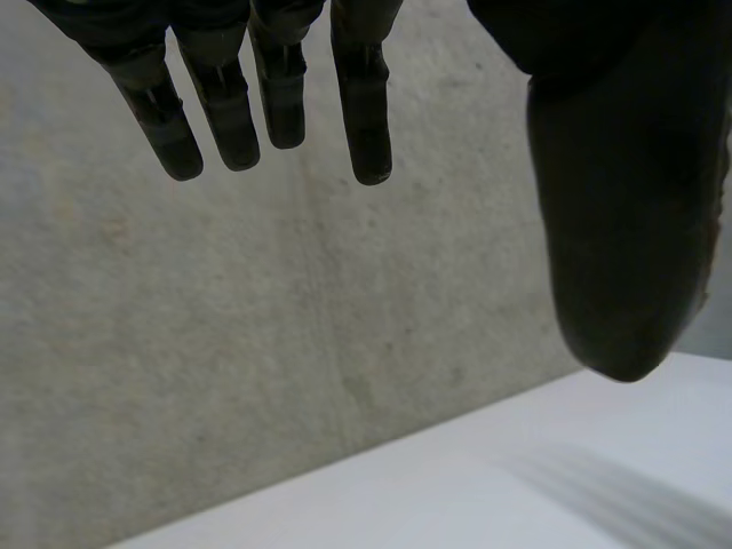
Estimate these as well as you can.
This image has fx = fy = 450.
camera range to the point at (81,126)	575 mm.
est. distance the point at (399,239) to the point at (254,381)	316 mm.
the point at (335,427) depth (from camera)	698 mm.
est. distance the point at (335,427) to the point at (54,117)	574 mm.
